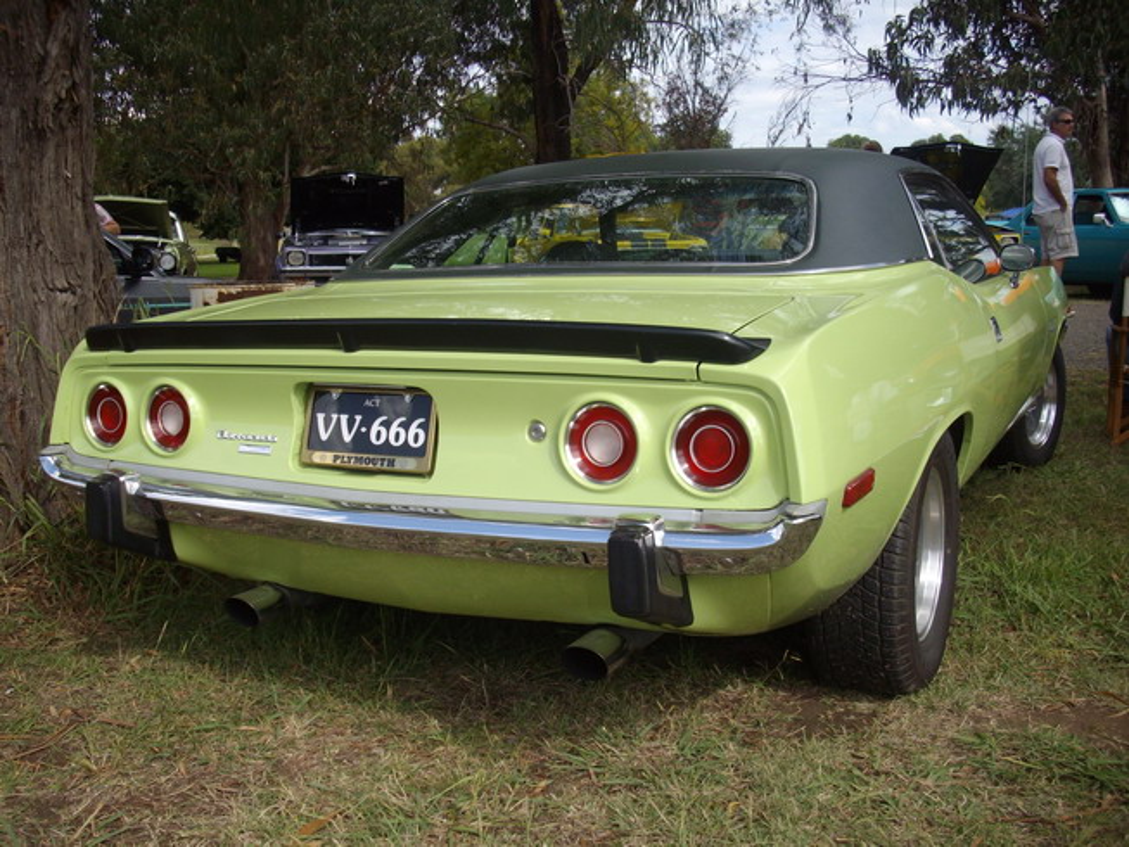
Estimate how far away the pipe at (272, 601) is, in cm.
268.9
